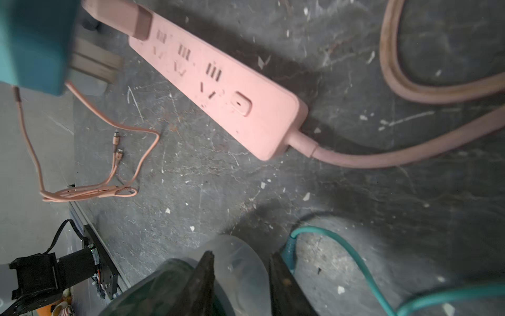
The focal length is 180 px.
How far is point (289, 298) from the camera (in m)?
0.062
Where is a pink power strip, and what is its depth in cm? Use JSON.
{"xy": [255, 109], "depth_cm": 11.8}
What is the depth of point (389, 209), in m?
0.103
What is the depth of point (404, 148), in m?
0.097
